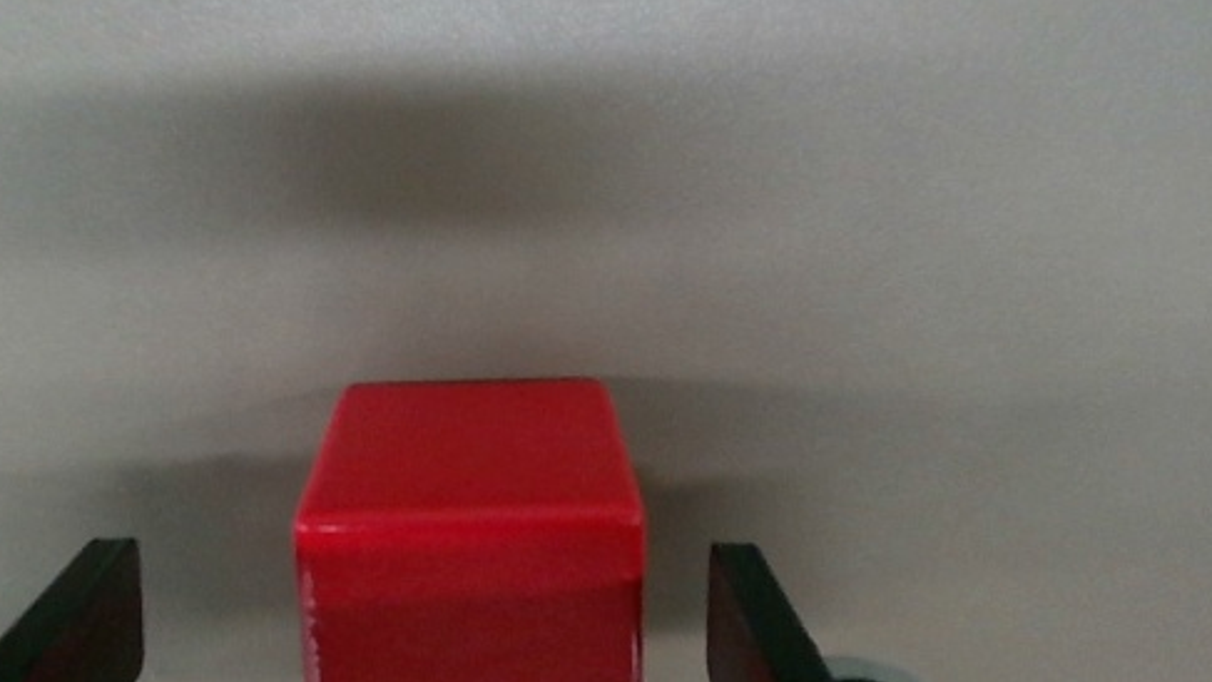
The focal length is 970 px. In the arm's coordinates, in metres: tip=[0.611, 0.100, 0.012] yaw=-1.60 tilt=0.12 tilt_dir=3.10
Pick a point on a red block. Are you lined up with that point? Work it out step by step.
Red block: at (469, 526)
Spot straight below the gripper: (427, 564)
Offset right in the image: about 0.008 m
Offset up in the image: about 0.026 m
Image right, in the arm's axes = (cos(yaw), sin(yaw)) = (cos(-1.60), sin(-1.60)) = (-0.029, -1.000)
Image up, in the arm's axes = (-sin(yaw), cos(yaw)) = (1.000, -0.029)
Move = offset right * image right + offset up * image up = 0.008 * (-0.029, -1.000) + 0.026 * (1.000, -0.029) = (0.026, -0.009) m
Target = tip + move = (0.611, 0.100) + (0.026, -0.009) = (0.637, 0.091) m
Length of the move = sqrt(0.026^2 + (-0.009)^2) = 0.028 m
Lined up (within 0.02 m)? 0.028 >= 0.02, so no
